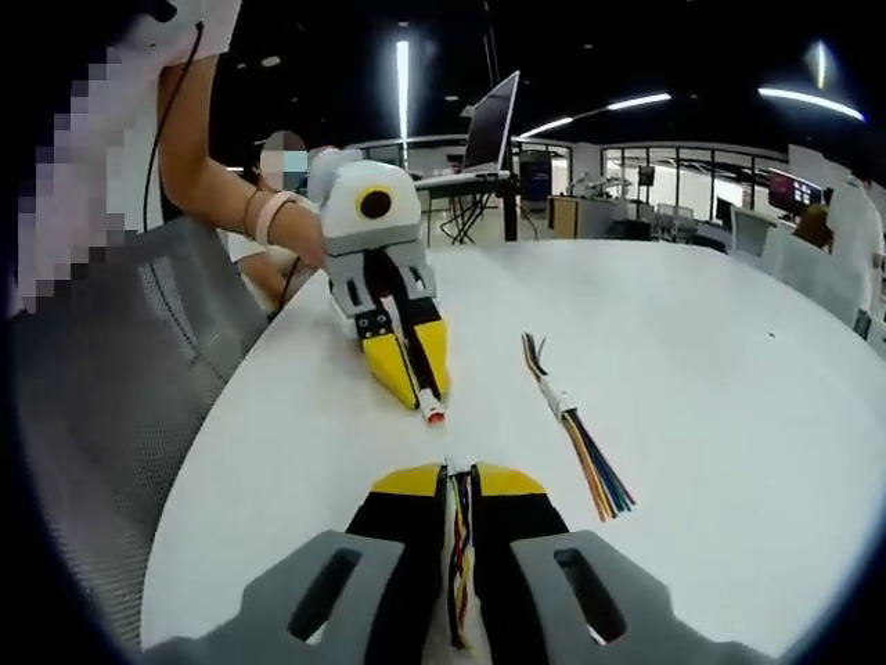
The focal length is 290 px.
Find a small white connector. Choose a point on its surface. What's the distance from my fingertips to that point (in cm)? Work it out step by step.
Where the fingertips would meet: at (476, 457), depth ≈ 12.8 cm
Small white connector: at (432, 409), depth ≈ 16.5 cm
Forward = object depth - fingertip depth = 16.5 - 12.8 = 3.7 cm
Right of the fingertips ≈ -2.2 cm
Down from the fingertips ≈ -1.4 cm
Straight-line distance = √(forward² + right² + down²) = √(3.7² + (-2.2)² + (-1.4)²) = 4.5 cm
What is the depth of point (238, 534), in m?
0.090
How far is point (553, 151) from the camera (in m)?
4.816
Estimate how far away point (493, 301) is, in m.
0.320
